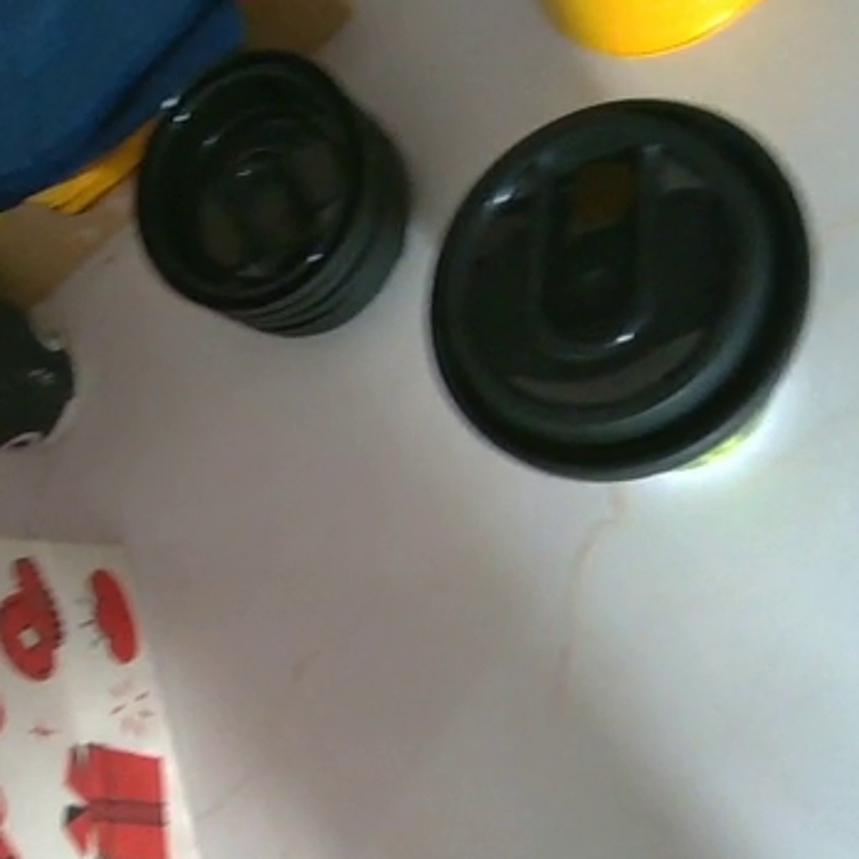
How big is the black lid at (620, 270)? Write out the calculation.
True size ≈ 8.5 cm
Opposite edges: (620, 102), (620, 477)
Size in the image = 477 - 102 = 375 px
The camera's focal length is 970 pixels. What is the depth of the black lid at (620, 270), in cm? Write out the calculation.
Distance from the camera = focal length × true size / size in the image = 970 × 8.5 / 375 = 22.0 cm
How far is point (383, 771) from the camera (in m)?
0.371
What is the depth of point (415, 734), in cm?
36.5
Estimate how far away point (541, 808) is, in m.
0.341
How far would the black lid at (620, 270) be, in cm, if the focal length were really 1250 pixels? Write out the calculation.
Distance from the camera = focal length × true size / size in the image = 1250 × 8.5 / 375 = 28.3 cm
